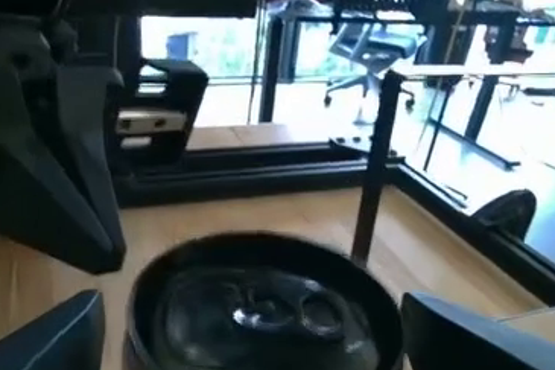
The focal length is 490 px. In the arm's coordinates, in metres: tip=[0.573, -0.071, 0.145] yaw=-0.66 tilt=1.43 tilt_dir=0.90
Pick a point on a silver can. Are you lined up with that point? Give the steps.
Silver can: pixel (263, 344)
Going straight down, the gripper lands at: (265, 311)
Offset right in the image ≈ -0.001 m
Offset up in the image ≈ -0.011 m
Image right, in the arm's axes = (cos(yaw), sin(yaw)) = (cos(-0.66), sin(-0.66)) = (0.790, -0.613)
Image up, in the arm's axes = (-sin(yaw), cos(yaw)) = (0.613, 0.790)
Move = offset right × image right + offset up × image up = -0.001 × (0.790, -0.613) + (-0.011) × (0.613, 0.790) = (-0.008, -0.008) m
New position = tip + move = (0.573, -0.071) + (-0.008, -0.008) = (0.565, -0.079) m
Distance to move = √((-0.008)² + (-0.008)²) = 0.011 m
Lined up (within 0.02 m)? 0.011 < 0.02, so yes
